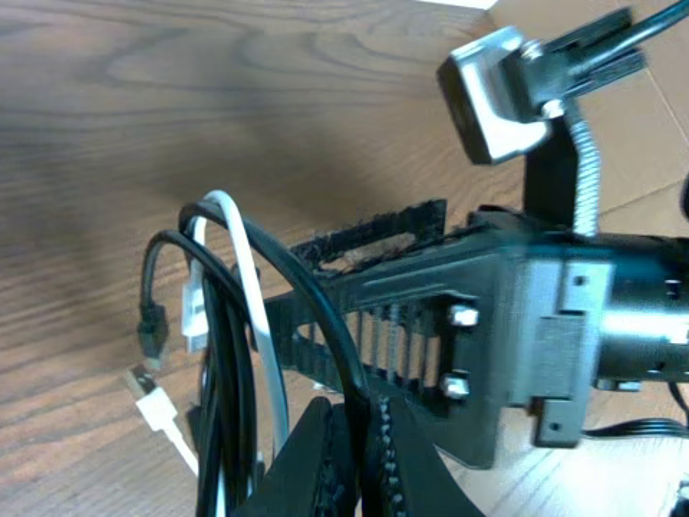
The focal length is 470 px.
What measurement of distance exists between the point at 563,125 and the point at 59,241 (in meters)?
0.29

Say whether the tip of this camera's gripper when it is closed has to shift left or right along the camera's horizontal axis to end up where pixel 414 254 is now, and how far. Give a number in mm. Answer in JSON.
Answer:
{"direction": "right", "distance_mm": 18}

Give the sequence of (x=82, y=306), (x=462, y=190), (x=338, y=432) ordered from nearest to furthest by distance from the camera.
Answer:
1. (x=338, y=432)
2. (x=82, y=306)
3. (x=462, y=190)

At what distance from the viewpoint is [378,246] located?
211 millimetres

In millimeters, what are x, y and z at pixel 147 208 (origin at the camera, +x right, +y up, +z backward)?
(-141, 36, -339)

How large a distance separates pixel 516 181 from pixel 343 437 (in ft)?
2.14

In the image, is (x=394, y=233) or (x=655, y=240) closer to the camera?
(x=655, y=240)

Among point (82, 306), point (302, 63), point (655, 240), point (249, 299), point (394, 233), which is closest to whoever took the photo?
point (249, 299)

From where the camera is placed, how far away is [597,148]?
2.451 ft

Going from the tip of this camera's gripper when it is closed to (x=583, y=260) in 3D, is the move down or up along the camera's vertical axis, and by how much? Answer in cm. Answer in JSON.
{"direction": "up", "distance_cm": 3.3}

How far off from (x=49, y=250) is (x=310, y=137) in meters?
0.25

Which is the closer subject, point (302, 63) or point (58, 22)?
point (58, 22)

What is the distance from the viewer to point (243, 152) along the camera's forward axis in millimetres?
404

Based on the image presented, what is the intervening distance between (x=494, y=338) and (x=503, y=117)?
74 millimetres

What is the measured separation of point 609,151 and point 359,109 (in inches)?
18.39

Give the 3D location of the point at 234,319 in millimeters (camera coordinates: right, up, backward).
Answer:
(-30, -17, -128)

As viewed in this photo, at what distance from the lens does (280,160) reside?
1.395 ft

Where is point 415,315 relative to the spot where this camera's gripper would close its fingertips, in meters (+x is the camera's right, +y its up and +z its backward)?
(0.019, 0.017, -0.043)

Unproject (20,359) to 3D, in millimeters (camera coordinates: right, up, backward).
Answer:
(-183, -57, -267)

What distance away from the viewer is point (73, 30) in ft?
1.15

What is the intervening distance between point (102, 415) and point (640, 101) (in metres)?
0.79

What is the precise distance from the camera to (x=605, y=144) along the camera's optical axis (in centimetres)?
73.8

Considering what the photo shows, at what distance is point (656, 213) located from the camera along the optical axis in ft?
2.36

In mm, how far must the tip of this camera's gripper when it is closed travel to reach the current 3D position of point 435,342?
50

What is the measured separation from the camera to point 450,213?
549 mm

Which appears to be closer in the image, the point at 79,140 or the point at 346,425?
the point at 346,425

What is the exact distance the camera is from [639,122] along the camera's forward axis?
0.70 m
